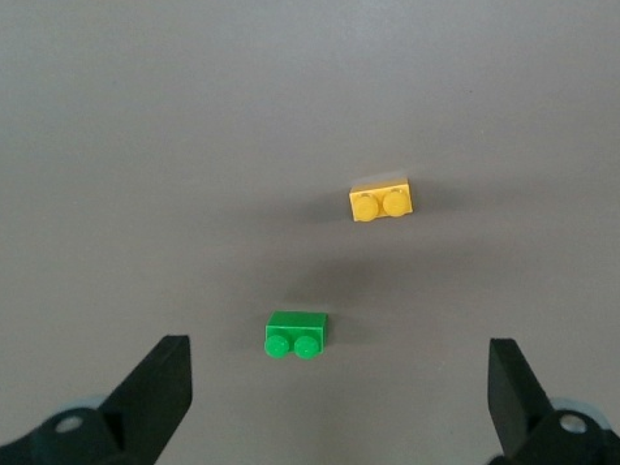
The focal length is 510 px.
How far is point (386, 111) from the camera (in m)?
0.55
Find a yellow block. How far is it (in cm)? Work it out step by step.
Position in the image: (386, 198)
Endpoints: (352, 206), (411, 196)
Apparent size = sqrt((411 - 352)^2 + (206 - 196)^2) = 60 px
Real size: about 6.1 cm
Distance from the camera = focal length * real size / apparent size = 510 * 6.1 / 60 = 51.9 cm
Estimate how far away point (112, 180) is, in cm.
56.4
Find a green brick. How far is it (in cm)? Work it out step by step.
Position in the image: (293, 331)
Endpoints: (266, 333), (325, 336)
Apparent size = sqrt((325 - 266)^2 + (336 - 333)^2) = 59 px
Real size: about 6.4 cm
Distance from the camera = focal length * real size / apparent size = 510 * 6.4 / 59 = 55.3 cm
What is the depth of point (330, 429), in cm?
60.7
